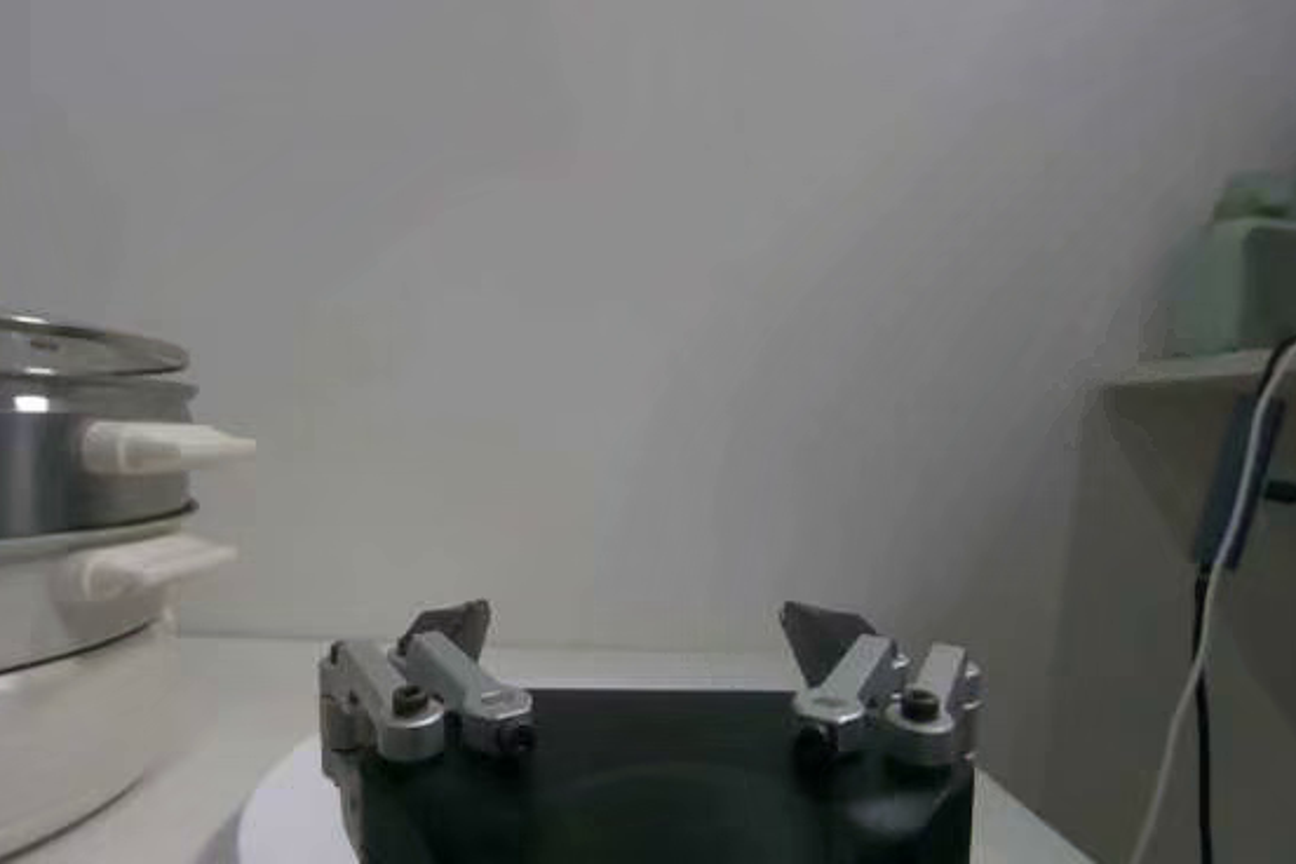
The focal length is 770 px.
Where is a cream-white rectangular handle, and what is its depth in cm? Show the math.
Location: (127, 449)
Endpoints: (83, 448), (254, 448)
Size in pixels = 254 - 83 = 171 px
Physical size: about 8.5 cm
Depth = focal length * physical size / size in pixels = 770 * 8.5 / 171 = 38.3 cm
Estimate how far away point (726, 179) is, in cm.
72.1
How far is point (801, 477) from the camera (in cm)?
74.2
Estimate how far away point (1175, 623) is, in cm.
78.3
